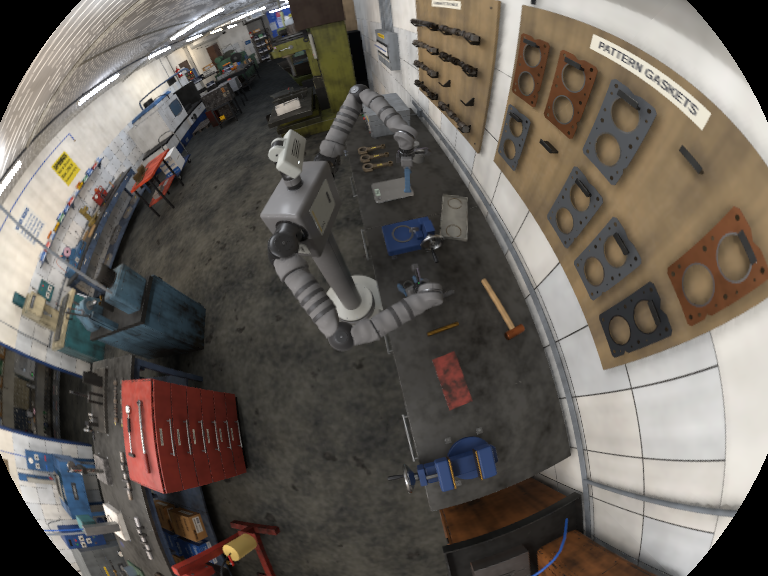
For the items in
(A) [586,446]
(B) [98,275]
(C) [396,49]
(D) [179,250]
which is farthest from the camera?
(D) [179,250]

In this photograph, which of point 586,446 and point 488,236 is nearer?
point 586,446

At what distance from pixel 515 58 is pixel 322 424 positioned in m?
2.320

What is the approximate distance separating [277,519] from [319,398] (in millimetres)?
1196

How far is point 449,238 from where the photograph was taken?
3.966ft

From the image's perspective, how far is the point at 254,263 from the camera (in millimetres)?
2345

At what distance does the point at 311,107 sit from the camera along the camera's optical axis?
2.686 m

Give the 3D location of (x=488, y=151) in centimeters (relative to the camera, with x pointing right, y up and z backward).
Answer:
(50.1, 65.5, -101.6)

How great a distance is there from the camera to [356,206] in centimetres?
251.2

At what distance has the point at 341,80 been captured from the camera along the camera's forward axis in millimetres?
2742

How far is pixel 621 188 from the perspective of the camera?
1.260 ft

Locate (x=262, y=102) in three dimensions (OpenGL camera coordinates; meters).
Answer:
(-3.023, 4.615, -4.564)

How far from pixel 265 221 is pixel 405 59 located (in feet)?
6.433

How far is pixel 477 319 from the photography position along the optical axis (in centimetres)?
102.8

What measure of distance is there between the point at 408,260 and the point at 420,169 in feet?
2.249

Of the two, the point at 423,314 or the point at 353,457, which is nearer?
the point at 423,314

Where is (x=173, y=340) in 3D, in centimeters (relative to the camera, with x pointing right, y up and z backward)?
(-187.2, -46.7, -165.8)

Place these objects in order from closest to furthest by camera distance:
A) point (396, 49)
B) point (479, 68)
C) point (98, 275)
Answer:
1. point (479, 68)
2. point (98, 275)
3. point (396, 49)

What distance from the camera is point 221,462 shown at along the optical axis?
1216mm

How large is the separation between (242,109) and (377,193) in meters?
6.330

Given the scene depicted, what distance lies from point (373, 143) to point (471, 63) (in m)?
0.990

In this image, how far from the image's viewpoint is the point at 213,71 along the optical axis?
16.361 feet

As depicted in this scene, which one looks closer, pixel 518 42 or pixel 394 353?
pixel 518 42
